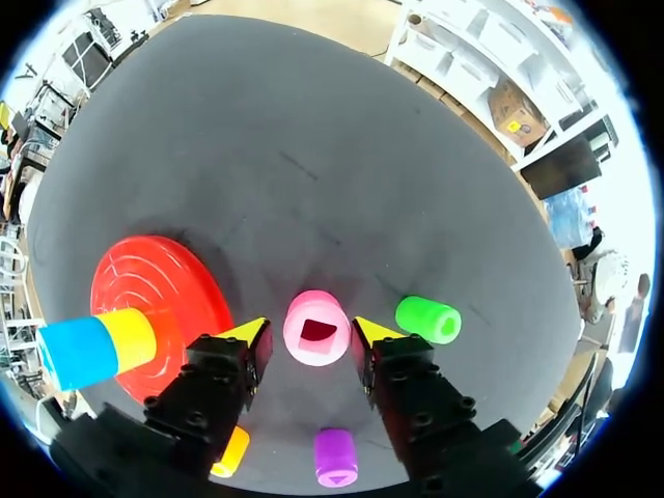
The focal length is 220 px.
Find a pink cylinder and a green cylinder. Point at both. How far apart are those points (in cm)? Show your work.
Pink cylinder: pixel (314, 327), depth ≈ 10.4 cm
Green cylinder: pixel (427, 321), depth ≈ 11.4 cm
Gap in the image plane ≈ 6.8 cm
Depth gap = 11.4 - 10.4 = 1.0 cm
Distance = √(gap in the image plane² + depth gap²) = √(6.8² + 1.0²) = 6.9 cm
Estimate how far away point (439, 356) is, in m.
0.154
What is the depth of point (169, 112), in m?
0.174
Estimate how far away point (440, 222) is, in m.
0.169
